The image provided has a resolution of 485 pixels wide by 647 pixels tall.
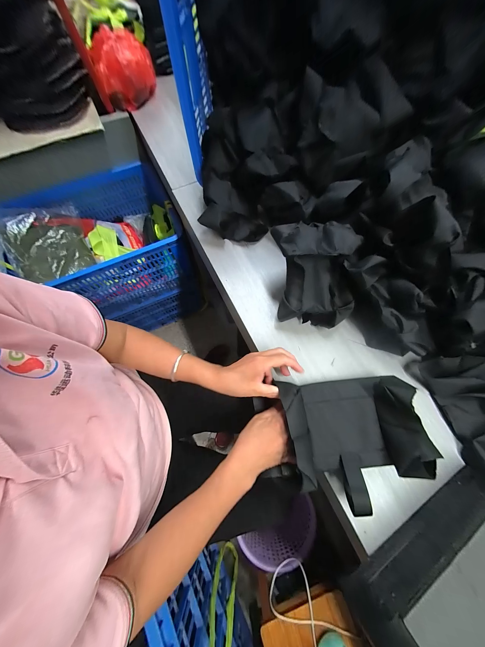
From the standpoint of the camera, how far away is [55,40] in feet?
1.91

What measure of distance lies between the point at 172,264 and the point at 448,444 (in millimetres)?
897

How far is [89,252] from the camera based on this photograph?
81.2 cm

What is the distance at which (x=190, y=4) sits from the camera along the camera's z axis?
363 mm

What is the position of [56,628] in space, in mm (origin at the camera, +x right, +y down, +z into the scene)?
(-146, 239, 163)

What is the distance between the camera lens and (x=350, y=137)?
0.38 meters

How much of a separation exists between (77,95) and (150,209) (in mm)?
371

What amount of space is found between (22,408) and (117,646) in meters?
0.26

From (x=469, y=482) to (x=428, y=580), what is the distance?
6.16 inches

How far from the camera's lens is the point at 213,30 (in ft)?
1.45

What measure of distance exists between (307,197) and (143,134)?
24.57 inches

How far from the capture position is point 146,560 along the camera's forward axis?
279 mm

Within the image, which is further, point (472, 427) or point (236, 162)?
point (236, 162)

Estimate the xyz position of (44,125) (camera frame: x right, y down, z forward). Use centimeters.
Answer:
(-59.9, -59.8, 62.8)

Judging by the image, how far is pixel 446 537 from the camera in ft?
0.96

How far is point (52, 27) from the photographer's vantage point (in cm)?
58.6

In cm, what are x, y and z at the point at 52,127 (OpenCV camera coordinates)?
(-58.2, -60.0, 63.5)

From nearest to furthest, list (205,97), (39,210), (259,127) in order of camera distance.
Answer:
(259,127) < (205,97) < (39,210)

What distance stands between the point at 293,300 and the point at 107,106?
87.8 centimetres

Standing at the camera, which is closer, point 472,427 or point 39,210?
point 472,427

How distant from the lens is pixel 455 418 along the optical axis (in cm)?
38.3

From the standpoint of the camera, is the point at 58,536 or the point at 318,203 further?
the point at 318,203

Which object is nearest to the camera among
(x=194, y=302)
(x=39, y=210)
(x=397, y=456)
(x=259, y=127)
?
(x=397, y=456)
